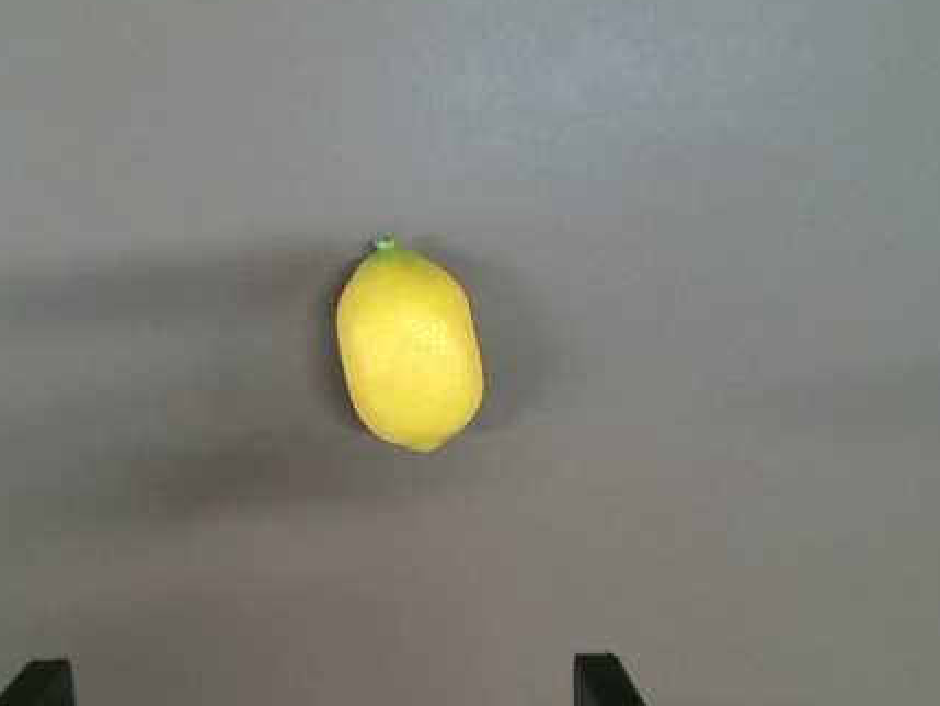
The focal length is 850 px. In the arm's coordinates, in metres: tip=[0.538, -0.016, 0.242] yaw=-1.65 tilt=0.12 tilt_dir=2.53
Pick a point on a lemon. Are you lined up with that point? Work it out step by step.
Lemon: pixel (413, 349)
Where the gripper would land: (379, 398)
Gap right in the picture ≈ 0.014 m
Gap up in the picture ≈ 0.022 m
Picture right, in the arm's axes = (cos(yaw), sin(yaw)) = (cos(-1.65), sin(-1.65)) = (-0.079, -0.997)
Picture up, in the arm's axes = (-sin(yaw), cos(yaw)) = (0.997, -0.079)
Move = gap right × picture right + gap up × picture up = 0.014 × (-0.079, -0.997) + 0.022 × (0.997, -0.079) = (0.021, -0.016) m
New position = tip + move = (0.538, -0.016) + (0.021, -0.016) = (0.559, -0.032) m
Length of the move = √(0.021² + (-0.016)²) = 0.026 m
Lined up (within 0.02 m)? 0.026 ≥ 0.02, so no
